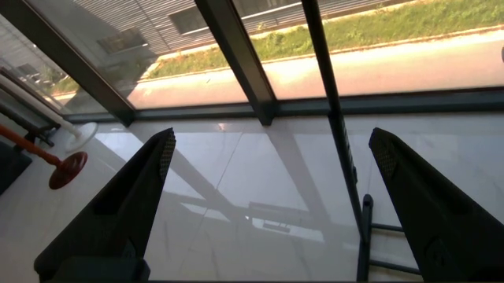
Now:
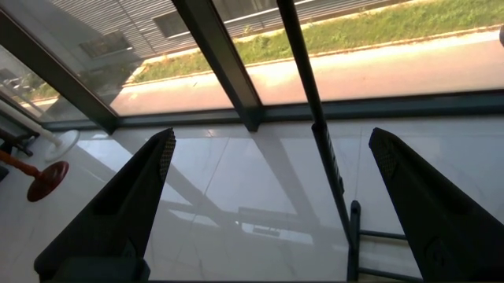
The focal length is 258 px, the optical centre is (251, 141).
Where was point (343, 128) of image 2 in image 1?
[357, 123]
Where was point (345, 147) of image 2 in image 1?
[358, 145]
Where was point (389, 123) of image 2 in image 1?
[404, 118]
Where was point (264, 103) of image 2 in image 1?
[278, 97]
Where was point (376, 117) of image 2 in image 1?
[392, 113]
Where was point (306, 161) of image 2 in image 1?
[318, 158]
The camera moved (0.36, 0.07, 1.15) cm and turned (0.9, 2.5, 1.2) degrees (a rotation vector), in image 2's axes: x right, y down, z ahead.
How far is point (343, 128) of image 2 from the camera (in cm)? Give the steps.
In image 1: (357, 123)
Lens distortion: small
Corrected for the turn = (357, 123) rotated by (-0.9, -2.5, -1.2) degrees = (344, 125)
Disparity in y = 125 - 128 = -3 px, too small to triangulate
Depth by eye ~ 100.2 cm
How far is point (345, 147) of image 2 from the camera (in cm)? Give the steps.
In image 1: (358, 145)
Lens distortion: small
Corrected for the turn = (358, 145) rotated by (-0.9, -2.5, -1.2) degrees = (345, 147)
Disparity in x = 345 - 345 = 0 px, too small to triangulate
Depth by eye ~ 95.4 cm
